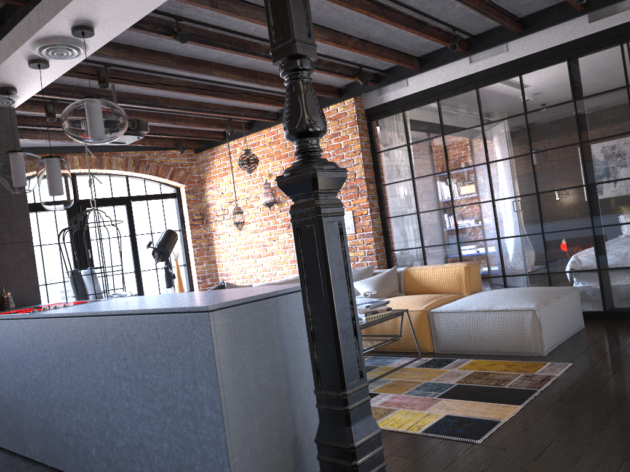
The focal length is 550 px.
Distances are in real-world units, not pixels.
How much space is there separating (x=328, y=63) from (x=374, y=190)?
1.59m

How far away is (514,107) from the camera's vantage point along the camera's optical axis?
16.9 ft

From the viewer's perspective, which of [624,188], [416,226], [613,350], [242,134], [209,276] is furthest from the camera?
[209,276]

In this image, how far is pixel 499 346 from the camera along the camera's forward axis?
4.04 m

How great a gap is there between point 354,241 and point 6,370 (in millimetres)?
3850

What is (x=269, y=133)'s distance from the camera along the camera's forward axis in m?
7.00

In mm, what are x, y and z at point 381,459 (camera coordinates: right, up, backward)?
(244, -806, -1998)

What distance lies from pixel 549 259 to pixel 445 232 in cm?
108

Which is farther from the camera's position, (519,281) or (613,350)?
(519,281)

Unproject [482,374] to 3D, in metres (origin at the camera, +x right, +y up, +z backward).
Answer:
(1.10, -0.88, -3.57)

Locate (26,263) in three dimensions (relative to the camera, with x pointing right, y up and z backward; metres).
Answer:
(-2.26, -0.19, -4.27)

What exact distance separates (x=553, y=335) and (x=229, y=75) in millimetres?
3466

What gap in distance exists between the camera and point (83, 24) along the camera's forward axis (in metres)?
3.07

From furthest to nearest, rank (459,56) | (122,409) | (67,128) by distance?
(459,56) → (67,128) → (122,409)

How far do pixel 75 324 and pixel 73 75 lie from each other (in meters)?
2.60

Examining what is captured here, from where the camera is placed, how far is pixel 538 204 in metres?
5.05

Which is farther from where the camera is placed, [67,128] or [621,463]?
[67,128]

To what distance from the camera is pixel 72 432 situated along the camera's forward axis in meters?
2.72

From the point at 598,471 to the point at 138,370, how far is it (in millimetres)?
1848

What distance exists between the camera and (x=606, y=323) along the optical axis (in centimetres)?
461

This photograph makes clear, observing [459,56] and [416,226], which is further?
[416,226]

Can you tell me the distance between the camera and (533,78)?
5000 millimetres

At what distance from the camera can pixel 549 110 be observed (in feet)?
16.2
